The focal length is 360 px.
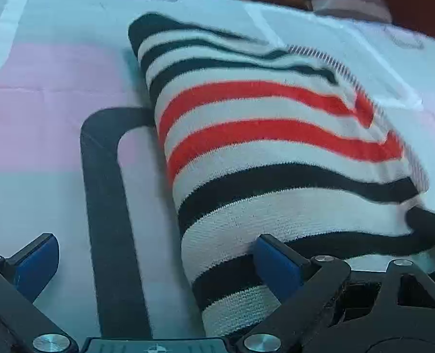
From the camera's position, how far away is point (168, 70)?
25.5 centimetres

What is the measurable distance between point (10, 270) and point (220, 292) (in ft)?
0.293

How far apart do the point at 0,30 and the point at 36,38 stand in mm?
44

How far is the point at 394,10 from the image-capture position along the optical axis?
62.54 inches

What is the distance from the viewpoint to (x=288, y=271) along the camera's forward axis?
0.398 feet

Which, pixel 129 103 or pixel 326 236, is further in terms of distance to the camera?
pixel 129 103

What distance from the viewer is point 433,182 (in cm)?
36.2

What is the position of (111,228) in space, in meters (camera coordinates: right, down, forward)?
(-0.063, 0.032, 0.209)

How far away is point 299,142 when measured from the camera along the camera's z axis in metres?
0.219

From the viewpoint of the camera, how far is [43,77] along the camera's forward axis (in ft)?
0.898

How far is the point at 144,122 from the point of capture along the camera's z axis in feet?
0.911

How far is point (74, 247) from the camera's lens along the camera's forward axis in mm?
192

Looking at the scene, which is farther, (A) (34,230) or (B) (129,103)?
(B) (129,103)

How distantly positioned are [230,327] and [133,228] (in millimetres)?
97

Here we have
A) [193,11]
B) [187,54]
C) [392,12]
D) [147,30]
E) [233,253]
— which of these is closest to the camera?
[233,253]

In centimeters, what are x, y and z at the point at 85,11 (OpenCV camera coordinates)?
(-14.9, -19.2, 36.6)
